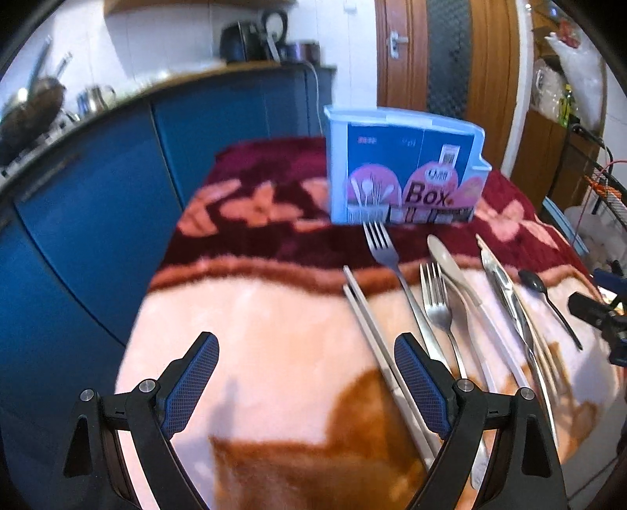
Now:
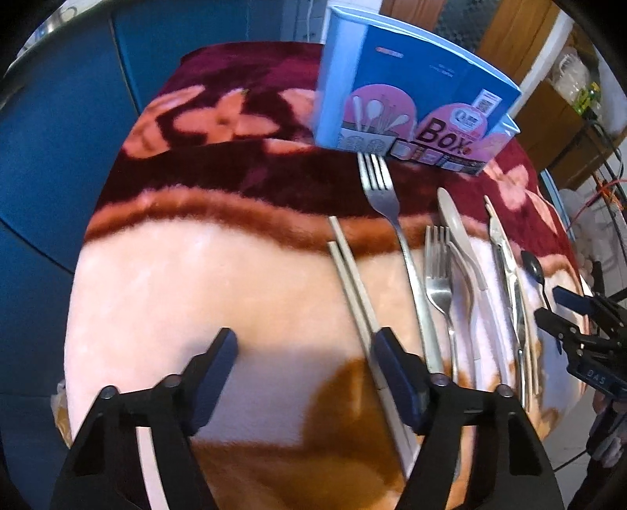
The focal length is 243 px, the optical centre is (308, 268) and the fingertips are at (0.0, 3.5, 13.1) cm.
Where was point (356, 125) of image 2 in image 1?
[358, 201]
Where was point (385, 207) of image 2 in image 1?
[387, 258]
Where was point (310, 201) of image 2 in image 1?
[329, 261]
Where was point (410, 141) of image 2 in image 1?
[401, 205]
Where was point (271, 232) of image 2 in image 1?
[300, 283]
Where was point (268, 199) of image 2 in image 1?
[297, 261]
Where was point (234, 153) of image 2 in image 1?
[268, 231]
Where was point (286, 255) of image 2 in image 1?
[312, 299]
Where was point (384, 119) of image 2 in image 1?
[376, 192]
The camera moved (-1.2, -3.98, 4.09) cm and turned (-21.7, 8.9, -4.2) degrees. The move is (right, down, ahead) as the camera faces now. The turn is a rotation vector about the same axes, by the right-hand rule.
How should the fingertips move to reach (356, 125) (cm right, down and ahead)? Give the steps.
In image 1: (358, 201)
Lens distortion: too large to triangulate
Estimated depth ≈ 15.1 cm
Right of the camera ≈ 3.5 cm
Down from the camera ≈ -10.4 cm
From the fingertips = (right, down, depth) − fingertips = (3.5, -10.4, 15.1) − (0.0, 3.5, 13.1) = (3.5, -13.9, 2.0) cm
Between the fingers? no
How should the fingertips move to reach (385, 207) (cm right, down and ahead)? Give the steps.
In image 1: (387, 258)
Lens distortion: too large to triangulate
Estimated depth ≈ 15.7 cm
Right of the camera ≈ 5.3 cm
Down from the camera ≈ -4.2 cm
From the fingertips = (right, down, depth) − fingertips = (5.3, -4.2, 15.7) − (0.0, 3.5, 13.1) = (5.3, -7.7, 2.6) cm
Between the fingers? no
